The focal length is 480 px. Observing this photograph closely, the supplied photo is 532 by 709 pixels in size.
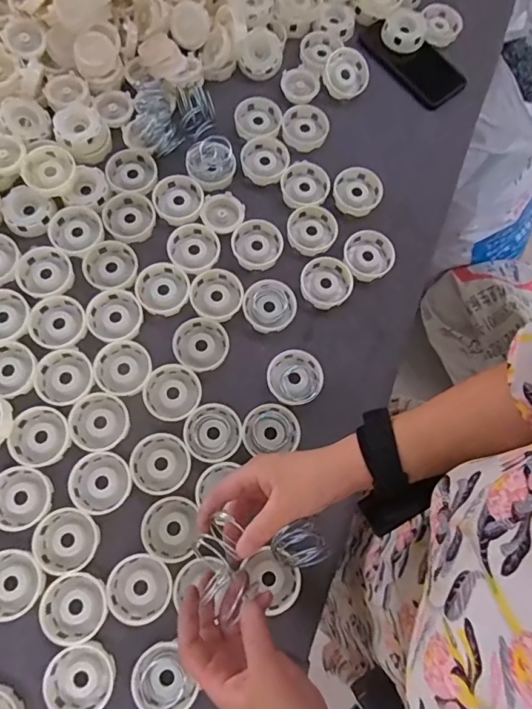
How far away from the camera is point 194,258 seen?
0.567 m

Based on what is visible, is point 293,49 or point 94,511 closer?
point 94,511

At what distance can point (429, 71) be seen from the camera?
61.8 centimetres

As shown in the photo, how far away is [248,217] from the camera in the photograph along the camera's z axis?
594 millimetres

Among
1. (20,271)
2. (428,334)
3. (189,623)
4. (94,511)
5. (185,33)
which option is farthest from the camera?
(428,334)

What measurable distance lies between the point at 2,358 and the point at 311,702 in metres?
0.442

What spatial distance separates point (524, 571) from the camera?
0.219 m

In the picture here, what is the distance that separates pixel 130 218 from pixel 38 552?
1.233 feet

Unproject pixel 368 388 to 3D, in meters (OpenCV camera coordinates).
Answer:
(0.117, 0.039, 0.549)

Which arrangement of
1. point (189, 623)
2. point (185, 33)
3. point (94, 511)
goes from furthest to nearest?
point (185, 33) → point (94, 511) → point (189, 623)

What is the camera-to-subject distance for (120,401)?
52.1 centimetres

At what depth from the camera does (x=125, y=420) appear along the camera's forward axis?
519 millimetres

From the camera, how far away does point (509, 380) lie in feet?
1.081

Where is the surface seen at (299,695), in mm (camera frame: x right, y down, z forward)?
(23, 234, 330)

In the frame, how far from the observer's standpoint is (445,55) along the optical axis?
24.60 inches

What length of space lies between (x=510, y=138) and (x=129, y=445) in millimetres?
669

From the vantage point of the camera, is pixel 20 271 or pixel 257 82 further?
pixel 257 82

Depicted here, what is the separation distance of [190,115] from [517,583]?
0.590 meters

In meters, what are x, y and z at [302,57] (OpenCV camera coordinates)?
(0.047, -0.389, 0.630)

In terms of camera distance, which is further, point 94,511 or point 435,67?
point 435,67

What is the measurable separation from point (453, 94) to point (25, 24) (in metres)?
0.538

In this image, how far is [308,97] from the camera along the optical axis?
616 millimetres

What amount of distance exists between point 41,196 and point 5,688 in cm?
50.6
